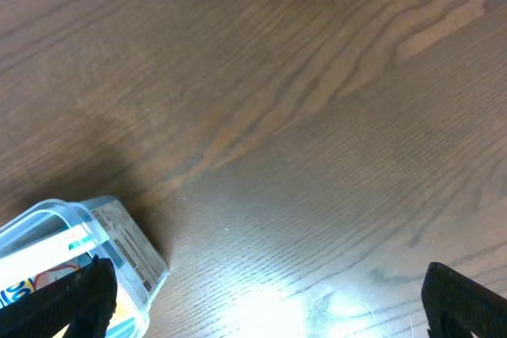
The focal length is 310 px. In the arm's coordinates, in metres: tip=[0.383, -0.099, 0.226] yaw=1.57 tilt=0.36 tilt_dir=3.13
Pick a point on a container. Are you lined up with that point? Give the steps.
Container: at (63, 230)
Spot straight below the gripper: (268, 189)
Offset right in the picture: about -0.180 m
Offset up in the picture: about -0.031 m
Picture right, in the arm's axes = (cos(yaw), sin(yaw)) = (cos(1.57), sin(1.57)) = (0.001, 1.000)
Picture up, in the arm's axes = (-sin(yaw), cos(yaw)) = (-1.000, 0.001)
Move = offset right * picture right + offset up * picture up = -0.180 * (0.001, 1.000) + (-0.031) * (-1.000, 0.001) = (0.031, -0.180) m
New position = tip + move = (0.383, -0.099) + (0.031, -0.180) = (0.414, -0.279) m
Length of the move = sqrt(0.031^2 + (-0.180)^2) = 0.183 m
Lined up (within 0.02 m)? 0.183 >= 0.02, so no
